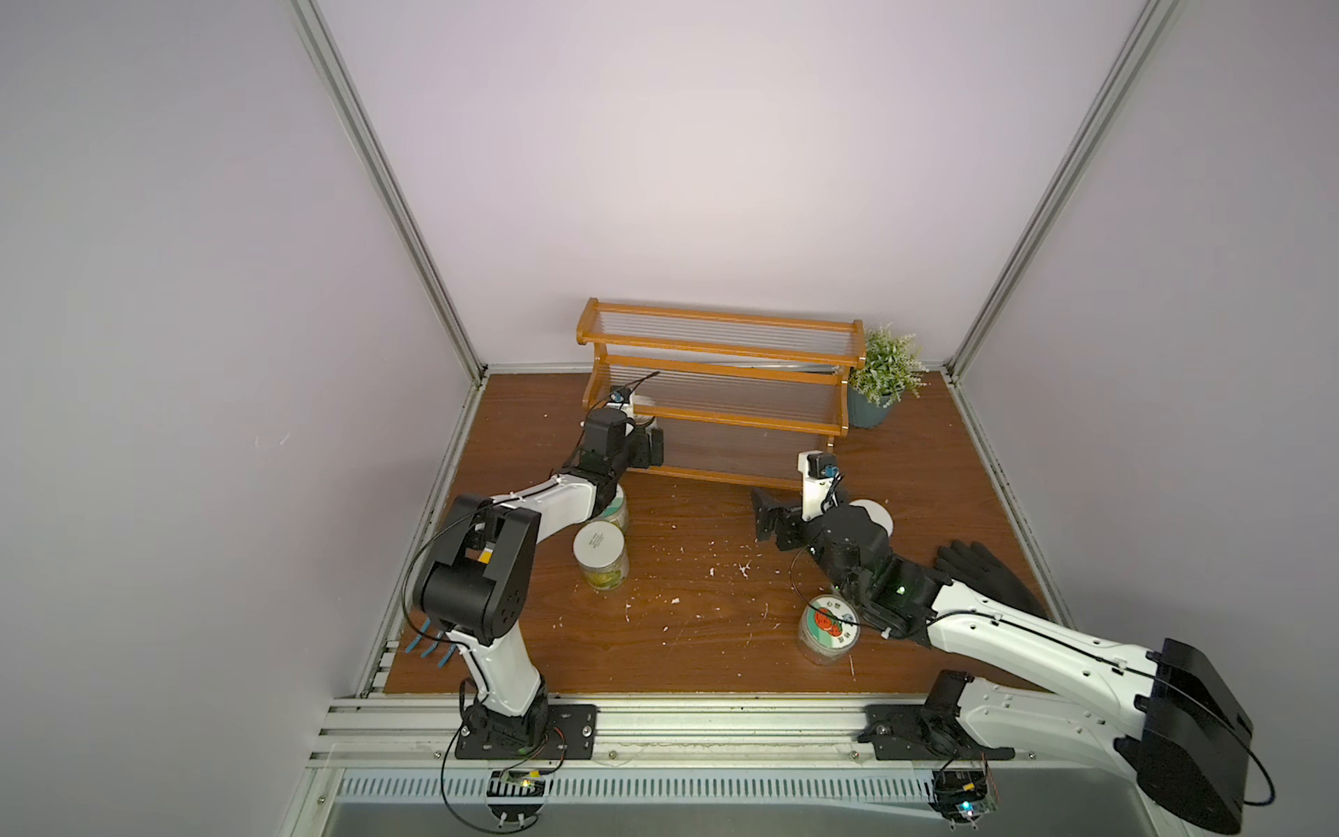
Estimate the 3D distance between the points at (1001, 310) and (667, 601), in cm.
92.3
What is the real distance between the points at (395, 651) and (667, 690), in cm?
45.8
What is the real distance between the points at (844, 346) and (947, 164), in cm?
68.8
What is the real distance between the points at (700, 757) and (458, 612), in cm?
46.5
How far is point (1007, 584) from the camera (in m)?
0.880
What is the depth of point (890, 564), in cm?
61.0
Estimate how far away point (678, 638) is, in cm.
83.9
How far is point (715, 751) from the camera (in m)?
0.737
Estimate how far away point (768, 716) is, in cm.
77.0
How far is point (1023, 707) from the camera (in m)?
0.572
